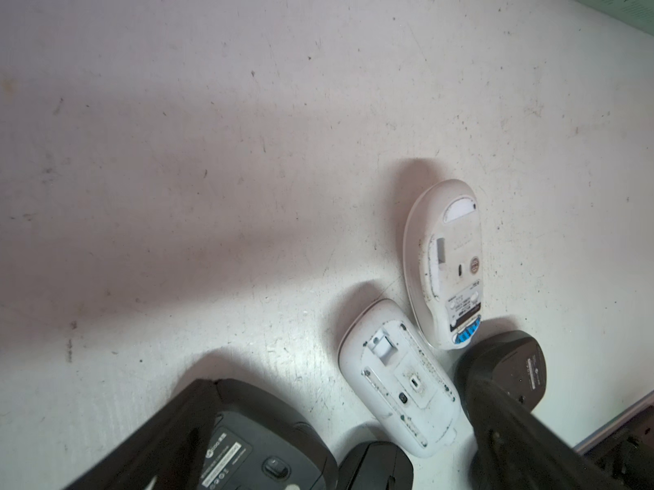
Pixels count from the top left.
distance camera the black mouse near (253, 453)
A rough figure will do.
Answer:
I'd estimate 0.14 metres.
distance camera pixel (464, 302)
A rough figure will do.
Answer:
I'd estimate 0.18 metres.
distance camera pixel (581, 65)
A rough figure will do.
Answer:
I'd estimate 0.25 metres.
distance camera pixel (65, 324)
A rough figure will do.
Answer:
I'd estimate 0.13 metres.
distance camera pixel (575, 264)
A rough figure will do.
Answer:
I'd estimate 0.27 metres.
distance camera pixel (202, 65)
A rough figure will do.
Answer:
I'd estimate 0.14 metres.
